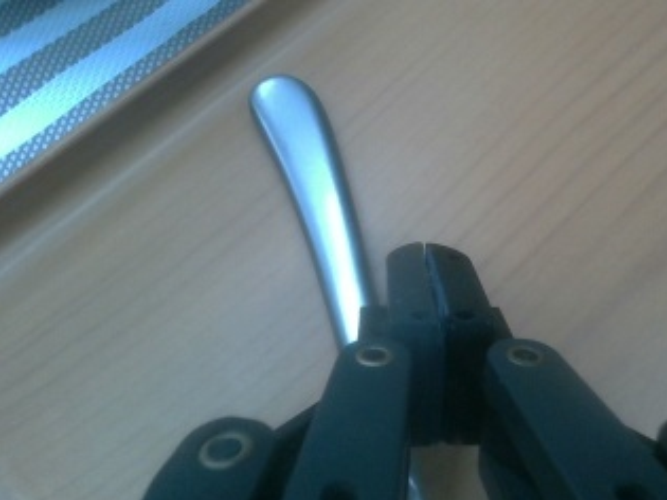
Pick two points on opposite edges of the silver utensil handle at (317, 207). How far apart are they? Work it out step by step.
Real size ≈ 1.4 cm
Edge pixels: (299, 214), (349, 196)
Apparent size = √((349 − 299)² + (214 − 196)²) = 53 px
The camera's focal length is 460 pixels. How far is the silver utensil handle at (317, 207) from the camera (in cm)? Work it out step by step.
Depth = focal length × real size / apparent size = 460 × 1.4 / 53 = 12.2 cm
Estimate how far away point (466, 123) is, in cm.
13.0
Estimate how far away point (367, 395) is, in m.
0.061
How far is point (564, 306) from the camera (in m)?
0.117
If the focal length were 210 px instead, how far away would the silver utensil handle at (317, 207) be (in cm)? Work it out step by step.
Depth = focal length × real size / apparent size = 210 × 1.4 / 53 = 5.5 cm
